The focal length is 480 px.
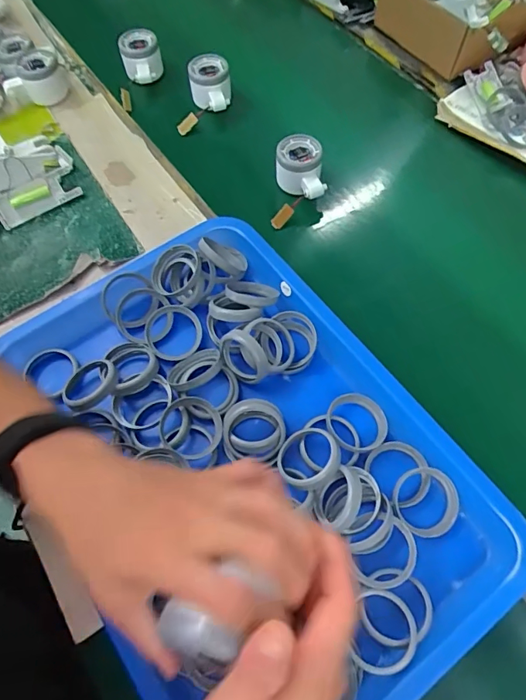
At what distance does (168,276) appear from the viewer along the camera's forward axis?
540 mm

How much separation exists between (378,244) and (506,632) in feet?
1.875

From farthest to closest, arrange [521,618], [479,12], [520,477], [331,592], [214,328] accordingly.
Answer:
[520,477] > [479,12] > [214,328] > [521,618] > [331,592]

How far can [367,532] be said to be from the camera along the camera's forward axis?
405 mm

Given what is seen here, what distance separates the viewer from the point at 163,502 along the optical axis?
0.243 metres

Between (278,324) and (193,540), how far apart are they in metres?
0.299

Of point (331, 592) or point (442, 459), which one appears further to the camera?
point (442, 459)

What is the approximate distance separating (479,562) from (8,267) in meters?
0.593

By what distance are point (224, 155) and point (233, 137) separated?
52 mm

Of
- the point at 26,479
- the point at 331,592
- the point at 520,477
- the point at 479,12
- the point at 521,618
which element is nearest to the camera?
the point at 331,592

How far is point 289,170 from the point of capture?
0.608 meters

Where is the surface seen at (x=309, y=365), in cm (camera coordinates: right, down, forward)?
(4.9, 1.6, 50.0)

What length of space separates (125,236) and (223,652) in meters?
0.487

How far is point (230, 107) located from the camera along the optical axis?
0.697 metres

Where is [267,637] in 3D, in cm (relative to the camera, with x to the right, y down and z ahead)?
(0.2, 11.7, 19.4)

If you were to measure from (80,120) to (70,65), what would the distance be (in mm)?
116

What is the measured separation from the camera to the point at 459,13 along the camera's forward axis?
651mm

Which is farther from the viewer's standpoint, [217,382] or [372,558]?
[217,382]

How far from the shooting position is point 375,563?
40.8 centimetres

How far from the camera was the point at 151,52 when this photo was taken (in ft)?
2.323

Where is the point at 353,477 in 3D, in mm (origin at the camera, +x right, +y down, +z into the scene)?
(80, 113, 420)

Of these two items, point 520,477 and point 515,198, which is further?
point 520,477

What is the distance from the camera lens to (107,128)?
0.674m
